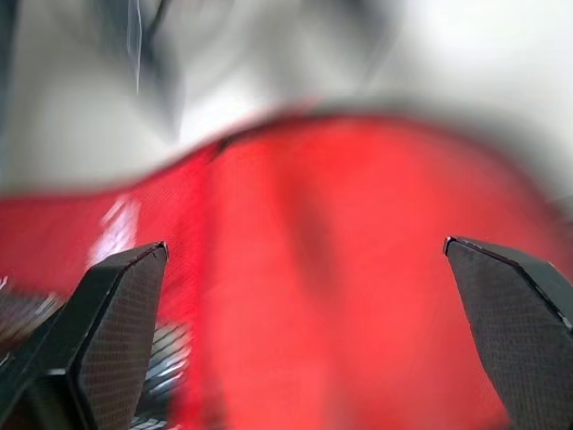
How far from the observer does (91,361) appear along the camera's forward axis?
0.201 feet

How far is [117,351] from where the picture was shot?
7.0 centimetres

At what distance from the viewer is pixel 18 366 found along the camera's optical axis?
0.191ft

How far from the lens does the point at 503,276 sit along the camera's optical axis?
84 millimetres

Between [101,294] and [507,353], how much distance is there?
75mm

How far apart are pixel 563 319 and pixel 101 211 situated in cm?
18.8

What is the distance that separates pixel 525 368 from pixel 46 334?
0.264ft

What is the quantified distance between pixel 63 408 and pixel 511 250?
8.4cm

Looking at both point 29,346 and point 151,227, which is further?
point 151,227

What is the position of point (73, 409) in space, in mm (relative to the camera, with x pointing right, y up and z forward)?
(-30, -27, 58)

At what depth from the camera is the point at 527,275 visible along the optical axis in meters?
0.077

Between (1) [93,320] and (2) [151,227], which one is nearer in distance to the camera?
(1) [93,320]

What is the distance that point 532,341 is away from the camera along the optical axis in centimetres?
7.4

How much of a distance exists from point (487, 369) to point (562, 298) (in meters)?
0.027

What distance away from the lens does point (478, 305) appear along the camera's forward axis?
95 mm

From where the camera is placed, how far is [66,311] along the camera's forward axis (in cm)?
6.7

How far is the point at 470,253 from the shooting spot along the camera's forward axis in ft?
0.321

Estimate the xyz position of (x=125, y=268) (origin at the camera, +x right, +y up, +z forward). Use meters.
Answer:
(-0.030, -0.010, 0.077)

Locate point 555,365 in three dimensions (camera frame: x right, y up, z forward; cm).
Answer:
(4.2, -2.4, 6.9)

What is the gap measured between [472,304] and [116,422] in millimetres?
77
